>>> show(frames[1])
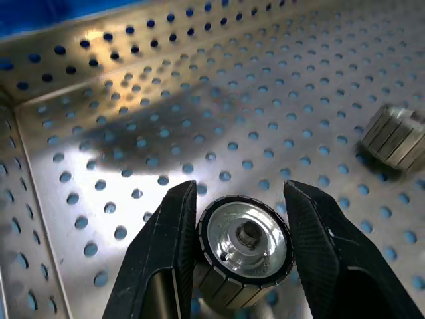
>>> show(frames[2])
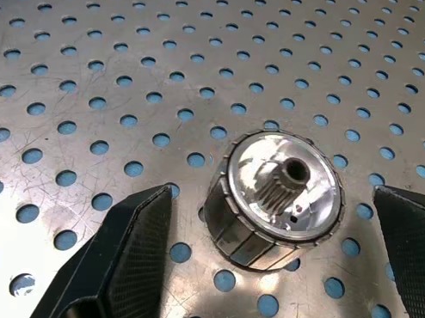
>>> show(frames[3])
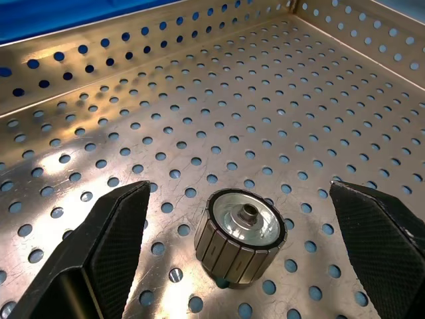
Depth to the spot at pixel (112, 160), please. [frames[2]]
Estimated at 11.8 centimeters.
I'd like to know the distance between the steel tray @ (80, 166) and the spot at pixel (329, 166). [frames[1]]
Around 14.2 centimeters.
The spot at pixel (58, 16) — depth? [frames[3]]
Somewhere near 16.1 centimeters.
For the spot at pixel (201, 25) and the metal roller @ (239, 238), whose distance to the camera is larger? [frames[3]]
The spot at pixel (201, 25) is further.
